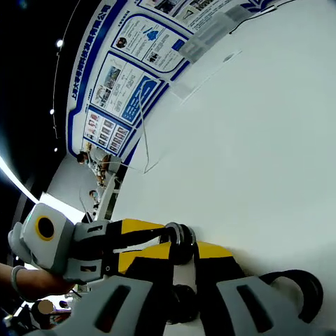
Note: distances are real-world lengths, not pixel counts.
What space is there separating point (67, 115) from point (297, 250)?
12.771ft

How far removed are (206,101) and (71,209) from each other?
15.082 feet

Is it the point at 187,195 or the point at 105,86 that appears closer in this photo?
the point at 187,195

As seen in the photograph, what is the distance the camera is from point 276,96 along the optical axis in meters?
0.110

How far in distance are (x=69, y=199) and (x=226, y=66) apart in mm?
4661

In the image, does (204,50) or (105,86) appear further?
(105,86)

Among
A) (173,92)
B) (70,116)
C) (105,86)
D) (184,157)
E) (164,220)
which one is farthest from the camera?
(70,116)

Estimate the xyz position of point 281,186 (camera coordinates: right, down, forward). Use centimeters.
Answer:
(7.5, 1.2, 7.7)

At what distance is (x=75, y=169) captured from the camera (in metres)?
3.894

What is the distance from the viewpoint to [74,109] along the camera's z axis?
102.02 inches

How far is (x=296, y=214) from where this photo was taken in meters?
0.059

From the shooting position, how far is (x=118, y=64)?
1.775 metres

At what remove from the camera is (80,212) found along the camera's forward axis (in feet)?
11.942

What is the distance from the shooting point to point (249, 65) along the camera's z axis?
0.612 feet

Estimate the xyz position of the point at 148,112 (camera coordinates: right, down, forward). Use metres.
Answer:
(-0.364, -0.974, 2.471)

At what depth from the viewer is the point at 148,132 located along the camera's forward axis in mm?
721

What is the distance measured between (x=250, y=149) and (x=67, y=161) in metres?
4.961
